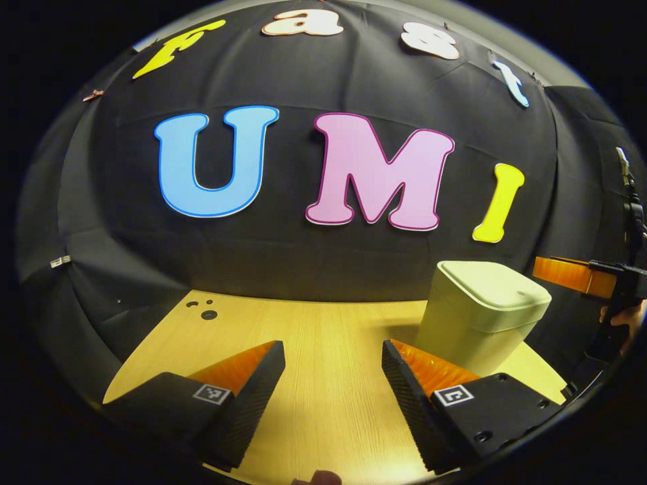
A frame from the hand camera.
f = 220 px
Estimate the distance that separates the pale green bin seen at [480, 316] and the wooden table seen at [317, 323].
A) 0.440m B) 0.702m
A
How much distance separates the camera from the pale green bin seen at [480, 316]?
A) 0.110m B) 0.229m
B
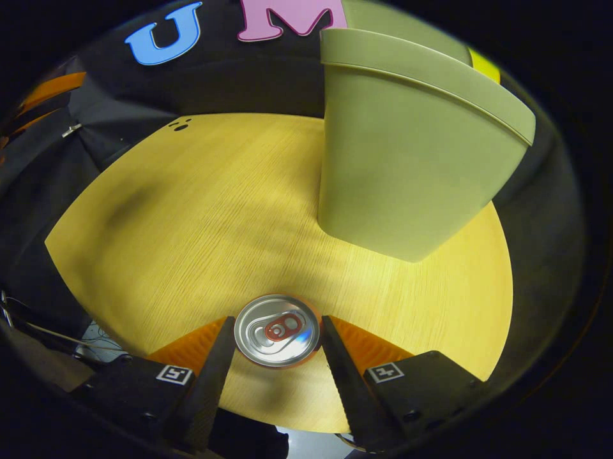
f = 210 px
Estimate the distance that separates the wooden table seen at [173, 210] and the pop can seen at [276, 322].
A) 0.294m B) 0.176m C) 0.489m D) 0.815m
A
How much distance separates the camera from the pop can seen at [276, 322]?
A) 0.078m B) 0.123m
B
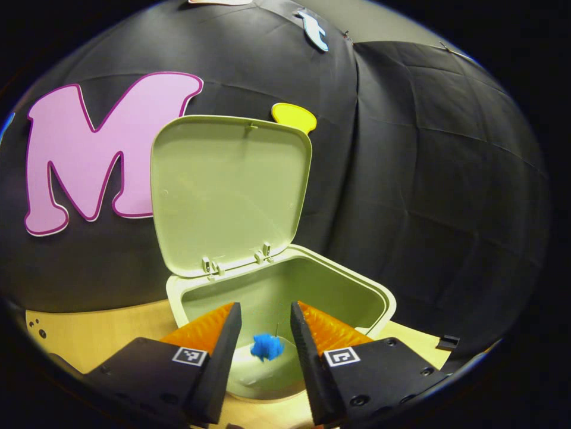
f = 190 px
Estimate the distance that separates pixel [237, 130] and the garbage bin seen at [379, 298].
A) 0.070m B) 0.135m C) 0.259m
C
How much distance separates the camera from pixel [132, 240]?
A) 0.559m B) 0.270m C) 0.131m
B
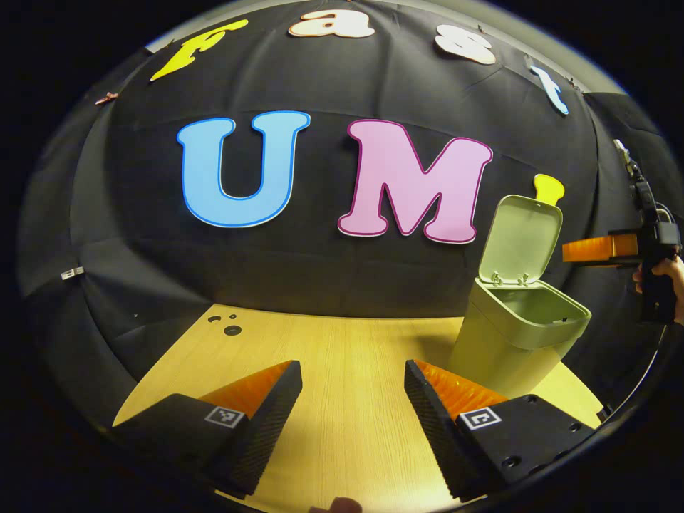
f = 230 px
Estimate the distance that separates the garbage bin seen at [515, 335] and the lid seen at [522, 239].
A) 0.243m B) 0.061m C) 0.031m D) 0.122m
A
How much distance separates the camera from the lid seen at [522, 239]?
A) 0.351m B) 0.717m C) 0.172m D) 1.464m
A
